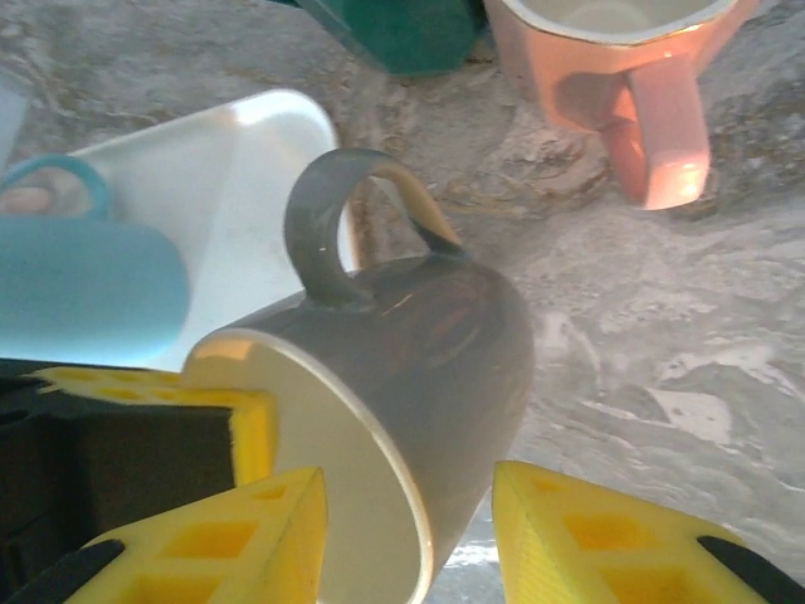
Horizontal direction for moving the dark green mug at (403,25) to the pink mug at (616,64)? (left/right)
right
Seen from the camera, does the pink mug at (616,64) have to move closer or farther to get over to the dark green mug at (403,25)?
farther
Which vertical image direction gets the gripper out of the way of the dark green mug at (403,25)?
down
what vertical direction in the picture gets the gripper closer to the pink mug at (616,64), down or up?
up
